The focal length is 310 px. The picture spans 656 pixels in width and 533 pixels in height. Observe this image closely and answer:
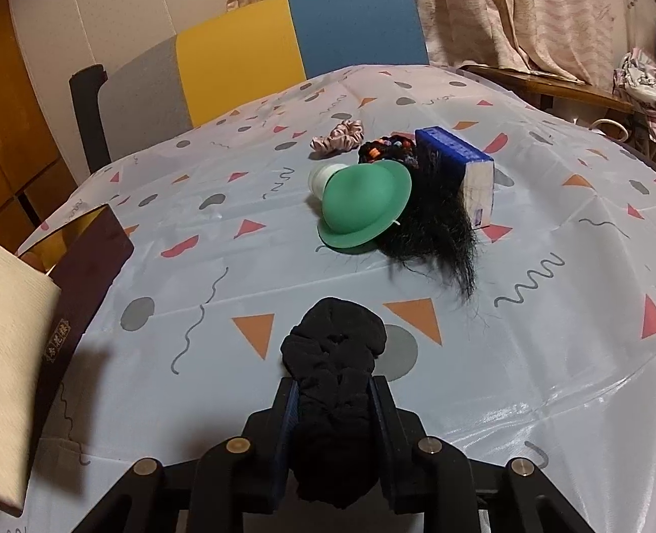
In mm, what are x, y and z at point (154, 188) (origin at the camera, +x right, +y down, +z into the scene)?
(-261, -125, 410)

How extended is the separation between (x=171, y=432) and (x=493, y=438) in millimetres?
143

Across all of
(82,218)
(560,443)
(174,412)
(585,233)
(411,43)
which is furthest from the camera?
(411,43)

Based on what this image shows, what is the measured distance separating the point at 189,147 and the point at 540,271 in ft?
2.049

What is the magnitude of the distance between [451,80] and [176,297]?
57.4 centimetres

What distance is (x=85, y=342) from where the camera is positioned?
0.586 feet

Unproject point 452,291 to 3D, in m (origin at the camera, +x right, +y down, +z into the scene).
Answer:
(0.067, 0.013, 0.158)

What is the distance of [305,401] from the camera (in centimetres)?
10.6

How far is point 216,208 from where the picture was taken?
0.950 ft

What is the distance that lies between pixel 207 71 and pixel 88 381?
0.960 m

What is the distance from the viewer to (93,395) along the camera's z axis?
139 millimetres

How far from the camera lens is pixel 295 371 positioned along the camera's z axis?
0.121m

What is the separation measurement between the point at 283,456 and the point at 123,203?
48.8 cm

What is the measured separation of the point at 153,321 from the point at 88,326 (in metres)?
0.079

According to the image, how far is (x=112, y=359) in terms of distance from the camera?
6.32 inches

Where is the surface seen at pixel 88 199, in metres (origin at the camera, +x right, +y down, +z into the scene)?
(-0.531, -0.169, 0.530)

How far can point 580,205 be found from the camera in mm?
174

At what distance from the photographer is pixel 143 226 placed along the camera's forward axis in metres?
0.307

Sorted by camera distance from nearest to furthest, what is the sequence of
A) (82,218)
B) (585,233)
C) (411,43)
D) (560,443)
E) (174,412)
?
(560,443)
(174,412)
(585,233)
(82,218)
(411,43)

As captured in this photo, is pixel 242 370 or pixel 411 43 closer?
pixel 242 370

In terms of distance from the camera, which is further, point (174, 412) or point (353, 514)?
point (174, 412)

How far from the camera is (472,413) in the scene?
10.5cm
